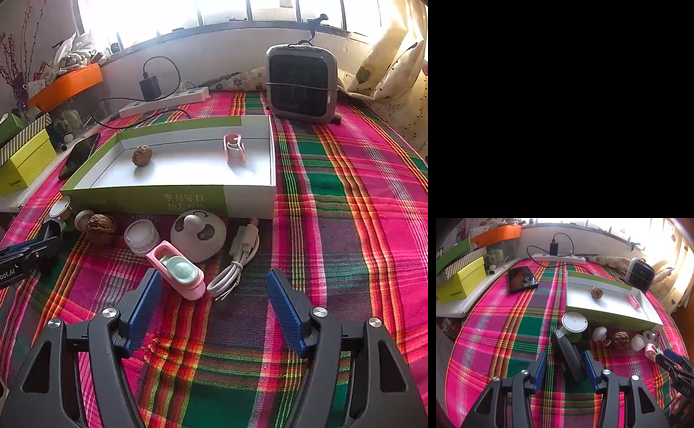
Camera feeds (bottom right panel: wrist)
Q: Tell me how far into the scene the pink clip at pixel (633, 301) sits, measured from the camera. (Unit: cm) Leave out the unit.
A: 21.5
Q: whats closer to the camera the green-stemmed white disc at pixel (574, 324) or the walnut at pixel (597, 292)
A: green-stemmed white disc
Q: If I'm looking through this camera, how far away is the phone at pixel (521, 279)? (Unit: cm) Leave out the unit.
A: 22.4
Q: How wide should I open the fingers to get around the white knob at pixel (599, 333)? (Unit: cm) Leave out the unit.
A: 1.9
